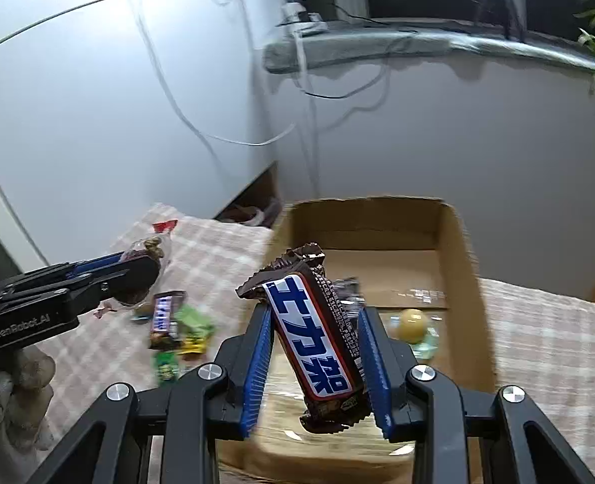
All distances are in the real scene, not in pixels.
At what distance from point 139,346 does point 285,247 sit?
0.197 meters

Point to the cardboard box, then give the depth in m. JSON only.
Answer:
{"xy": [461, 245], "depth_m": 0.241}

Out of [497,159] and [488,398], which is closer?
[488,398]

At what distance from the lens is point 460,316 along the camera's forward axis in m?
0.225

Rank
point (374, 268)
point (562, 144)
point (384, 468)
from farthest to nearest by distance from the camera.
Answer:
point (562, 144) → point (374, 268) → point (384, 468)

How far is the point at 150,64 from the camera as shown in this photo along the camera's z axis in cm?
44.7

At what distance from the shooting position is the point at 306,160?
31.74 inches

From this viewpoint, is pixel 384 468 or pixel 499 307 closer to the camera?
pixel 384 468

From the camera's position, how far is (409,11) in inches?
39.14

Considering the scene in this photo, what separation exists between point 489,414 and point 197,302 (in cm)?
31.5

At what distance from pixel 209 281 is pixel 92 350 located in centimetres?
17.6

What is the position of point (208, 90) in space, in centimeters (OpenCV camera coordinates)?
(-19.4, -32.2, 58.6)

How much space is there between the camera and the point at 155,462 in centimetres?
19.3

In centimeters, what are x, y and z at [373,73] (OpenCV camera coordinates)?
(15.6, -35.3, 56.7)

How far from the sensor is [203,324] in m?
0.296

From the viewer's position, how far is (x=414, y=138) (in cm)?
61.4

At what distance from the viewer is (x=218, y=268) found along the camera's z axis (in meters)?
0.366

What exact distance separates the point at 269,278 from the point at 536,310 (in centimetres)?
27.0
